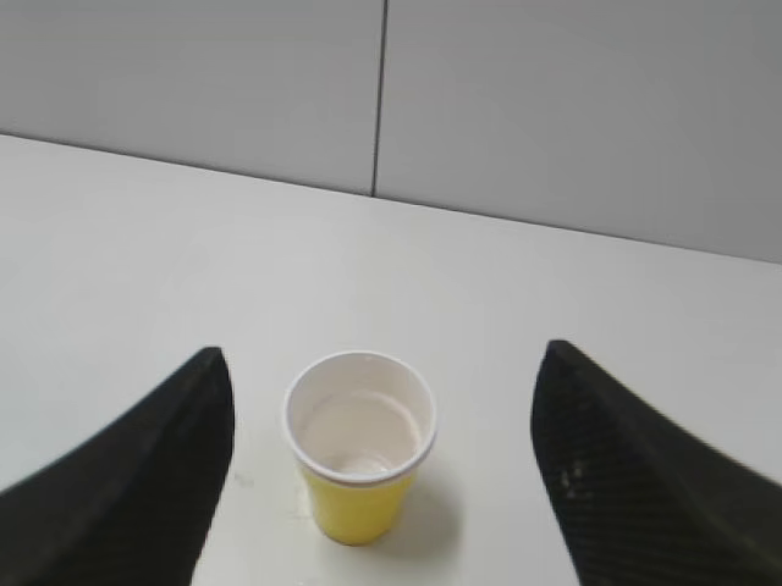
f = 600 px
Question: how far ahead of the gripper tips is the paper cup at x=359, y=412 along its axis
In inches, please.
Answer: 6.3 in

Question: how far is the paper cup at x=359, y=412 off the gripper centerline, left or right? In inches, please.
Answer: left 0.5 in

